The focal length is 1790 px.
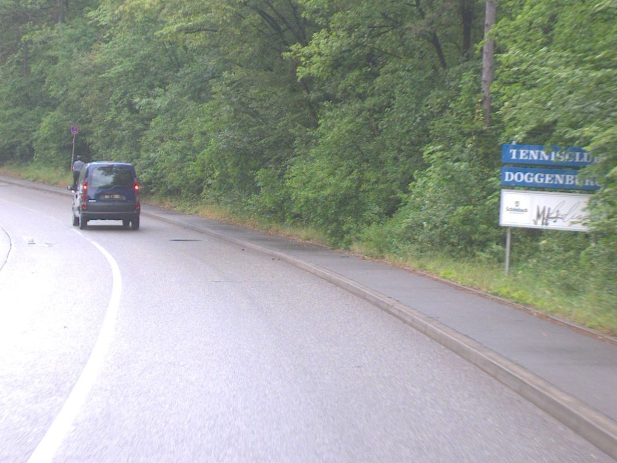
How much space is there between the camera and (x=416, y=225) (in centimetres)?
3175

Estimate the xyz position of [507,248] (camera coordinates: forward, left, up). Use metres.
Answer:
(28.49, -3.17, -0.27)

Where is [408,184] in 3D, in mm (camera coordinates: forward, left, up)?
(35080, -1965, 903)

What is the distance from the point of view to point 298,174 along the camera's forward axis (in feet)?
150

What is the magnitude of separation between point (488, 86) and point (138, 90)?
39.1 metres

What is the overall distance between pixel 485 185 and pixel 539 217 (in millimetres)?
5079

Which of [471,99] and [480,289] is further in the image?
[471,99]

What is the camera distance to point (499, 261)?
2754 cm

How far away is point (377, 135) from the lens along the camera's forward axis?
36.5m

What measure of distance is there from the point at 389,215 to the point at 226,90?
2656 centimetres

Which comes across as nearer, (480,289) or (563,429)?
(563,429)

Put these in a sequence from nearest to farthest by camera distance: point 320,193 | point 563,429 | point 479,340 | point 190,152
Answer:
point 563,429 < point 479,340 < point 320,193 < point 190,152

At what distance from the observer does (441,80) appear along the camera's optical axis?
33584 millimetres

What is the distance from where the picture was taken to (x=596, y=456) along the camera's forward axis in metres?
10.3

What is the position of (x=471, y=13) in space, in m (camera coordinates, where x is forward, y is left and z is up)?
(34.50, -3.14, 4.18)

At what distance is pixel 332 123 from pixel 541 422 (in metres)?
32.6

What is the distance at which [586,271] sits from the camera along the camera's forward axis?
23.0 metres

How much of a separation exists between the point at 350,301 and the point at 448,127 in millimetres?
10163

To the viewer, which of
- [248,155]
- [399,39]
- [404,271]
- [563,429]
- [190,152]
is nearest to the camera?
[563,429]

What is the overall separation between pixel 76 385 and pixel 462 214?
1696 centimetres

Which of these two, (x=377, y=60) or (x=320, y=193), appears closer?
(x=320, y=193)

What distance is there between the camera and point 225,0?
4493 centimetres

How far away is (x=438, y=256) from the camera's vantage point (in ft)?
98.1
